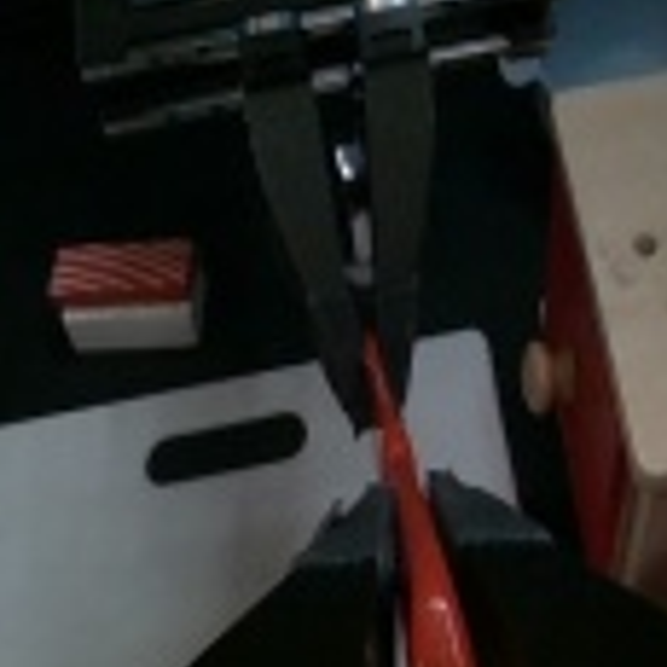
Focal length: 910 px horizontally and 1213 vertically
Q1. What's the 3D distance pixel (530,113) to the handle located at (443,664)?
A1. 44.5 cm

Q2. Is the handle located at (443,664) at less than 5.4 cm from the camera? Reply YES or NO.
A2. NO

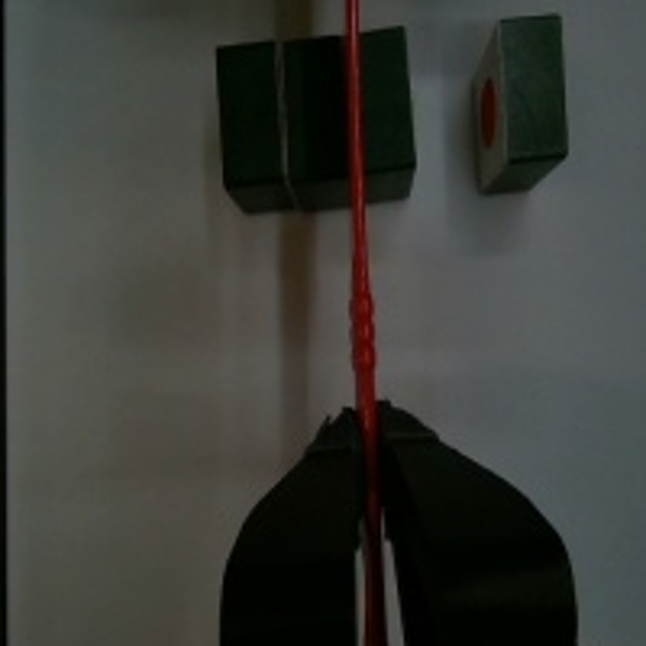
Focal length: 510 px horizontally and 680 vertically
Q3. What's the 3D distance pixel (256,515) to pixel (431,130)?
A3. 15.4 cm

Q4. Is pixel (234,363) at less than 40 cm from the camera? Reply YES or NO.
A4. YES

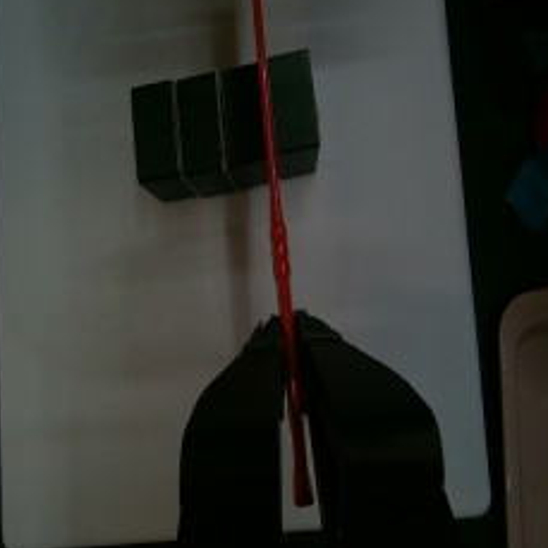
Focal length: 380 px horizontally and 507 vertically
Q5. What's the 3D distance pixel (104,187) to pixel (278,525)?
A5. 19.5 cm

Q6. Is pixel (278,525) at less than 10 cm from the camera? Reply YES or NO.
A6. YES

